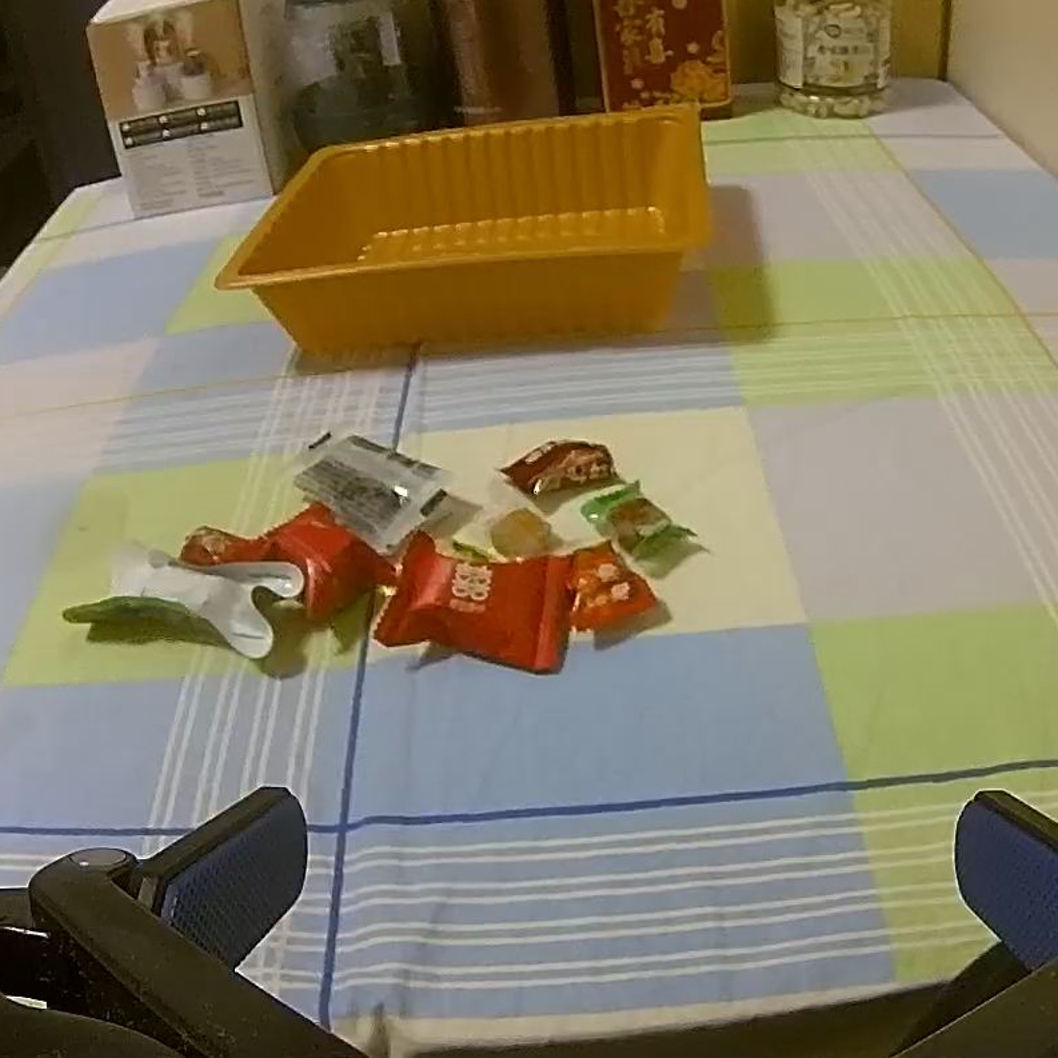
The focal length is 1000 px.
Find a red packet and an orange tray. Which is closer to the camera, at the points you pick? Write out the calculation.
Red packet: at (503, 614), depth ≈ 36.9 cm
Orange tray: at (436, 259), depth ≈ 49.4 cm
Compare the depths: 36.9 < 49.4
Closer to the camera: red packet
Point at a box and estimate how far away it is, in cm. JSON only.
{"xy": [184, 54], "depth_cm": 64.7}
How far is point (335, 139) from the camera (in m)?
0.73
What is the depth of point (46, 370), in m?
0.57
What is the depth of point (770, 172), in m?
0.69
